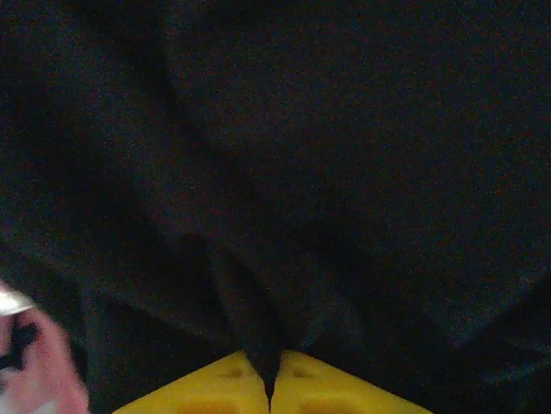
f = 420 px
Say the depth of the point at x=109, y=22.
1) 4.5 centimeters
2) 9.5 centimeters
2
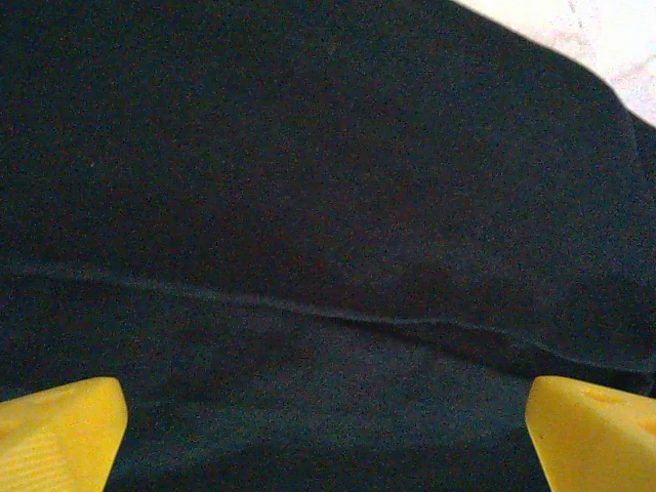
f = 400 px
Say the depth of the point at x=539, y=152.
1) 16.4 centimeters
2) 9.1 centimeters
1
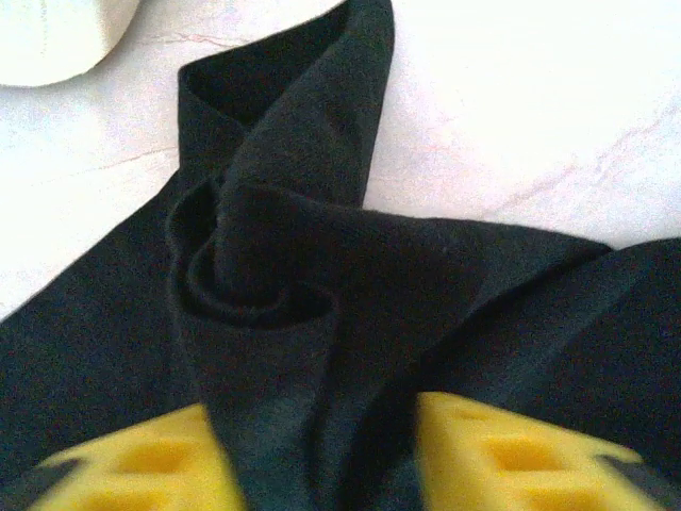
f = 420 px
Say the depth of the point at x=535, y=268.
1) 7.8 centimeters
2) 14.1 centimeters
2
